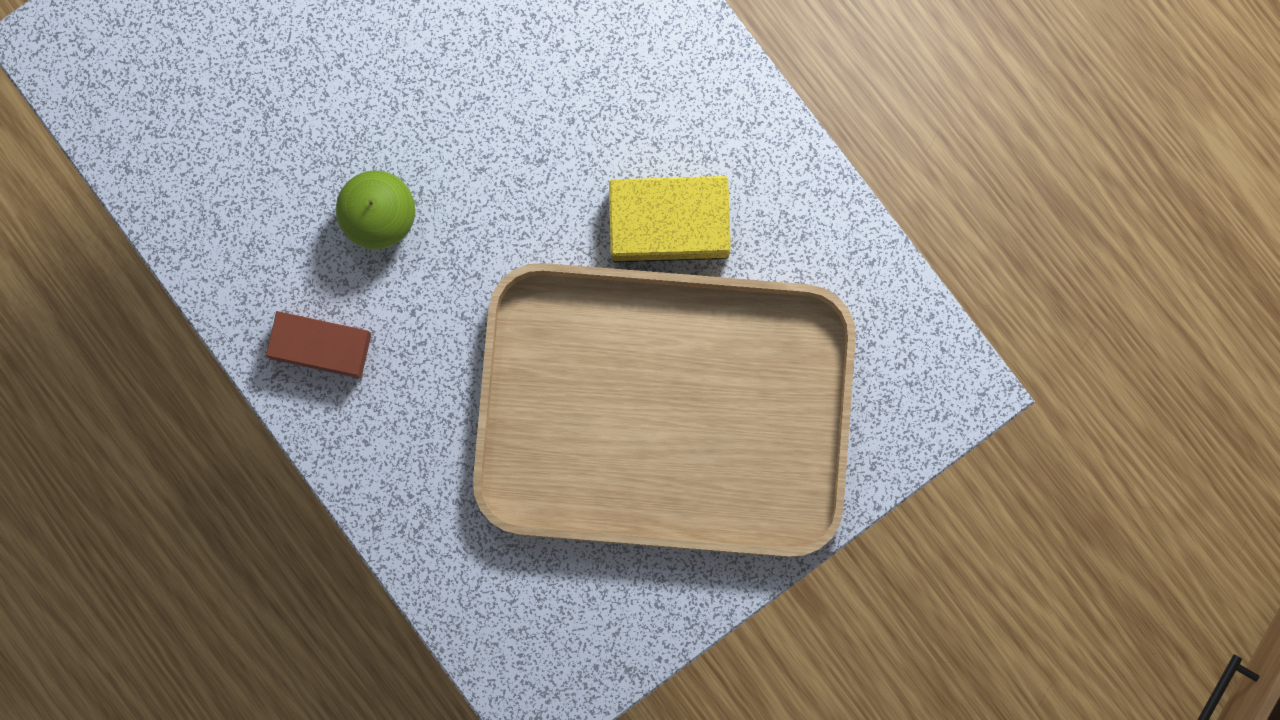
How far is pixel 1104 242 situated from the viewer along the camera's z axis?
2747mm

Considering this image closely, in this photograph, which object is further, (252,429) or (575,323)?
(252,429)

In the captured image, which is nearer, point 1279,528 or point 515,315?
point 515,315

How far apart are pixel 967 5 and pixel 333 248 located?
105.1 cm

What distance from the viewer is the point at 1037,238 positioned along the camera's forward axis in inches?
108.18

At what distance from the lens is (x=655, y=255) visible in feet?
6.477

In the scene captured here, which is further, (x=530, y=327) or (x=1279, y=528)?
(x=1279, y=528)

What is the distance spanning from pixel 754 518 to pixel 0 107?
4.018 ft

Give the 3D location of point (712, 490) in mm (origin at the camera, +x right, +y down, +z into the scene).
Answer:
(60, 108, 1979)

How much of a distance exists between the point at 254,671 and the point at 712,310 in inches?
36.94

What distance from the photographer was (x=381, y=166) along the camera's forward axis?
2.015 metres

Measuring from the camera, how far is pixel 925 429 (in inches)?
78.27

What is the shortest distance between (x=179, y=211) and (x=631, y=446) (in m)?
0.428

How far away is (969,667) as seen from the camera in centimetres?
269.1

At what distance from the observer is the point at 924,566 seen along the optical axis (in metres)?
2.704

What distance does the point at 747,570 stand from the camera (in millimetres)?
1975

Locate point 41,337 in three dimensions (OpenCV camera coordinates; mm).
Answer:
(-684, -26, 2737)
